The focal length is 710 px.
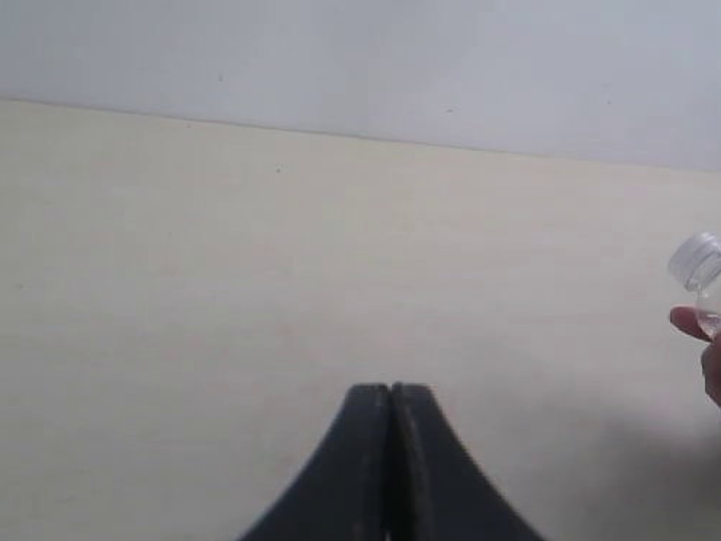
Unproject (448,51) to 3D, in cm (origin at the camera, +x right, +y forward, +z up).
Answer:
(8.7, 69.6, 21.6)

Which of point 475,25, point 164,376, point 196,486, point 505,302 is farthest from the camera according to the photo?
point 475,25

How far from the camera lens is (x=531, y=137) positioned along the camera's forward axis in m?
0.810

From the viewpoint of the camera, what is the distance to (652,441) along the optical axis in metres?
0.491

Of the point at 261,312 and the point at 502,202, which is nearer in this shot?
the point at 261,312

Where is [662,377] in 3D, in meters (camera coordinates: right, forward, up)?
(0.235, 0.553, -0.083)

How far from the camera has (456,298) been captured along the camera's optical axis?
0.555 metres

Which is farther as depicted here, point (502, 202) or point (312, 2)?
point (502, 202)

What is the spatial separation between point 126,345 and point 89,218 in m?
0.124

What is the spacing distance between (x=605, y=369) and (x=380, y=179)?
26.7cm

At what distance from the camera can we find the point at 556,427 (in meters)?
0.474

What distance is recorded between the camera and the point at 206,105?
2.129 feet

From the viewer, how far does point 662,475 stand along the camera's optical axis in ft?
1.536

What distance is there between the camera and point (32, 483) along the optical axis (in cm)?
34.0

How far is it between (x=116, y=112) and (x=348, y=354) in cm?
31.8

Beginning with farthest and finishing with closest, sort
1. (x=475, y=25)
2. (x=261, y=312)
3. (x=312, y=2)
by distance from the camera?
(x=475, y=25) → (x=312, y=2) → (x=261, y=312)

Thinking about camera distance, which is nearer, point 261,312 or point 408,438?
point 408,438

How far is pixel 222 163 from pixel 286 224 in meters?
0.091

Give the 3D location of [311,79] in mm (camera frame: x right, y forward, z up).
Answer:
(-46, 666, 180)

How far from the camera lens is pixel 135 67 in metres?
0.606

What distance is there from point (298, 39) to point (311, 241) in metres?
0.200

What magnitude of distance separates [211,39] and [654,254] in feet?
1.565

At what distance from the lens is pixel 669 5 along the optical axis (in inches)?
29.54
